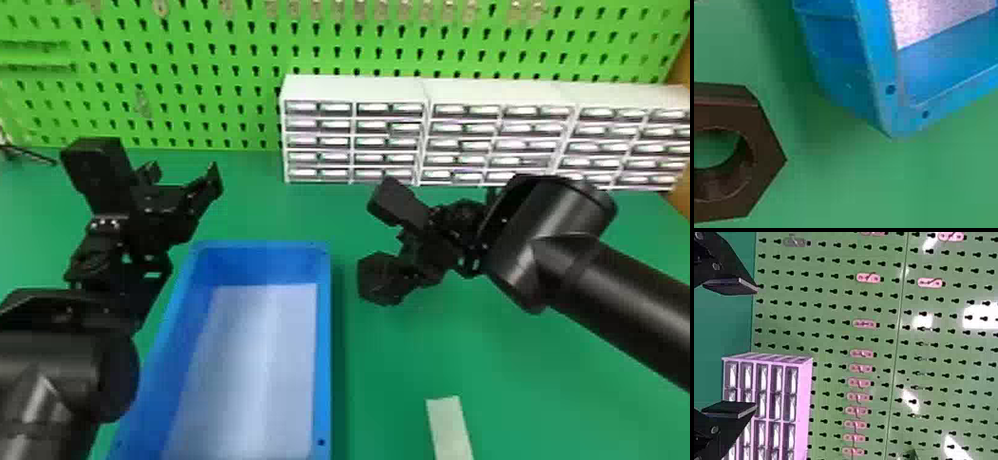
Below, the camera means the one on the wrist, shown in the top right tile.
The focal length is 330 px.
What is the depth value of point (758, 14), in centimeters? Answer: 24.7 centimeters.
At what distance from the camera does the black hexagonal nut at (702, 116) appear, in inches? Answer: Somewhere near 7.9 inches.
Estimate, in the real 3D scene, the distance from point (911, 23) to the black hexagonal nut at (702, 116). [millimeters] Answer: I'd say 192 millimeters.
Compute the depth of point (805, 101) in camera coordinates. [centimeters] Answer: Somewhere near 28.4 centimeters.
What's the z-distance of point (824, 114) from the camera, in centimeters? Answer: Point (824, 114) sits about 29.6 centimeters away.
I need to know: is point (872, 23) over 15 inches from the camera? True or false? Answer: false
